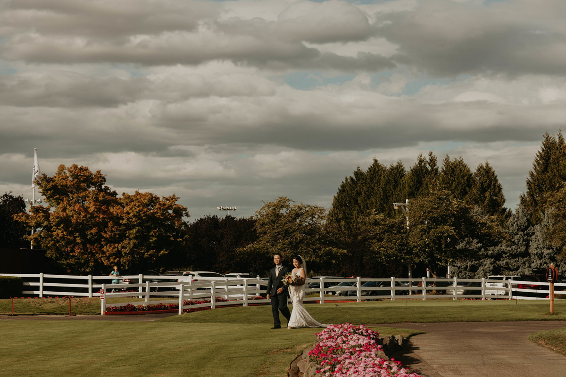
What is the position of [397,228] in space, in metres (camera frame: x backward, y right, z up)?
(-44.12, 8.16, -2.87)

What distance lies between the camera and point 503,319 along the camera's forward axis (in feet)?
66.9

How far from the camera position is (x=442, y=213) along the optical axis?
4128 centimetres

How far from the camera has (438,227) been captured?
134 ft

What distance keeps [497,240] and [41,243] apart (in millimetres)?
34015

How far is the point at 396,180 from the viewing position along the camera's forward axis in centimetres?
6862

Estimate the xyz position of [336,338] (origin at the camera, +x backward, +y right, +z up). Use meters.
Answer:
(-11.01, 0.95, -2.66)

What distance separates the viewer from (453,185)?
60688mm

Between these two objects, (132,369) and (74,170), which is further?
(74,170)

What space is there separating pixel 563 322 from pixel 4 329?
55.6 ft

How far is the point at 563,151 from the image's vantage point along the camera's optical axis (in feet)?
181

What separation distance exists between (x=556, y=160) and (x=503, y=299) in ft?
87.4

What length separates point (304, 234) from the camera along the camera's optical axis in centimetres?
4616

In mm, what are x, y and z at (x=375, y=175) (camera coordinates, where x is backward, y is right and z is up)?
(-70562, 10483, 1528)

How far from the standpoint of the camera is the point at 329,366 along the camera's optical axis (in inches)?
368

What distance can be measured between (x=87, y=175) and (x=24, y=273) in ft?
36.6

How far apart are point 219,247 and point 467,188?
82.6ft

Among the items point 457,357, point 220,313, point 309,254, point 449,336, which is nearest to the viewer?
point 457,357

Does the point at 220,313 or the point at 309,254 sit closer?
the point at 220,313

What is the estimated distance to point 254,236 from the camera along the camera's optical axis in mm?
61094

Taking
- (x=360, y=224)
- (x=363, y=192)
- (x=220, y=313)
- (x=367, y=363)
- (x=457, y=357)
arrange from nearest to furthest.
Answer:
1. (x=367, y=363)
2. (x=457, y=357)
3. (x=220, y=313)
4. (x=360, y=224)
5. (x=363, y=192)

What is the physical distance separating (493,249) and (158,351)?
45546 mm

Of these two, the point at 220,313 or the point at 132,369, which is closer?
the point at 132,369
